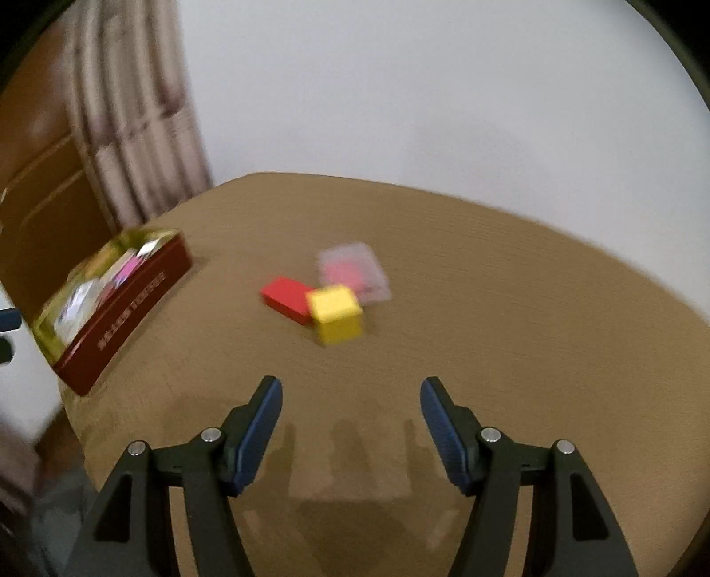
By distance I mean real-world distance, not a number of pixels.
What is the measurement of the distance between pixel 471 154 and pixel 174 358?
46.1 cm

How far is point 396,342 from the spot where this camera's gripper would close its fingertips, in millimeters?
66

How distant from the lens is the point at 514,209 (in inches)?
13.90

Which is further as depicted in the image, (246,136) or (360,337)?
(246,136)

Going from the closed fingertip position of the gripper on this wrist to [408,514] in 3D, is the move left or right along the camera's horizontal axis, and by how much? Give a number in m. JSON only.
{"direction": "right", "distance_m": 0.029}

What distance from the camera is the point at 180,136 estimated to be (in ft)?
2.265

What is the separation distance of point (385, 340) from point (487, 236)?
19.3 cm

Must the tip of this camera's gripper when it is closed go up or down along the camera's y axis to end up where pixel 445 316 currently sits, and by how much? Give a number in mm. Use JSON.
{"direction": "up", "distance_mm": 28}

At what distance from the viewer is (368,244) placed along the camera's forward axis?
28.6 centimetres

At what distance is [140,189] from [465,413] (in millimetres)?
1051

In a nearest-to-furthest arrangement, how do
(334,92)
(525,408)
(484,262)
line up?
1. (525,408)
2. (484,262)
3. (334,92)

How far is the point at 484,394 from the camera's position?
0.483 feet

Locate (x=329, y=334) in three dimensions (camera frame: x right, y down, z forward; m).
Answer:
(-0.013, 0.020, 0.186)

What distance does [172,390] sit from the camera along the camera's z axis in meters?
0.169

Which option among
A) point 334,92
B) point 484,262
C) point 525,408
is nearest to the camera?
point 525,408

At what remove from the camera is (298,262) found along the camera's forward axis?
10.86 inches

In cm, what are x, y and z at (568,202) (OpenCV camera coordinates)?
(32.6, -15.2, 28.4)

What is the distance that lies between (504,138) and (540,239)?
0.162 metres

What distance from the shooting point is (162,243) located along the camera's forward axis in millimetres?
280

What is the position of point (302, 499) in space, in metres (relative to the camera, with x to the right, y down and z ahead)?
(-0.024, 0.100, 0.113)

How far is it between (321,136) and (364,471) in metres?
0.572

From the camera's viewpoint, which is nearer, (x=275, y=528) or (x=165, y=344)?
(x=275, y=528)

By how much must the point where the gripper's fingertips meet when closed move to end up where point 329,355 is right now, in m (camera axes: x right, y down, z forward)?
(-0.014, -0.002, 0.055)

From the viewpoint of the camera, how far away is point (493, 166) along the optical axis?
334mm

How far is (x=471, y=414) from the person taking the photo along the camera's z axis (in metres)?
0.080

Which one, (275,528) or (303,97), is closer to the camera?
(275,528)

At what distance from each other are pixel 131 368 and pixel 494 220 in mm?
444
